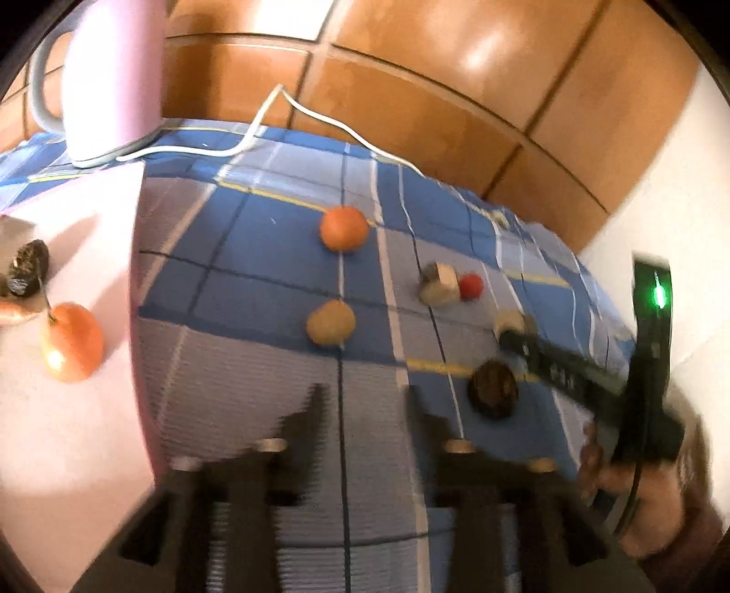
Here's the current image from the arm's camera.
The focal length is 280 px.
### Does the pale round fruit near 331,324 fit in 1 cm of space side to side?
No.

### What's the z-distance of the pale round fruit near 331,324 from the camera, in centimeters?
The depth is 15.2 cm.

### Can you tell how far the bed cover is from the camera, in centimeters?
It's about 17.3 cm away.

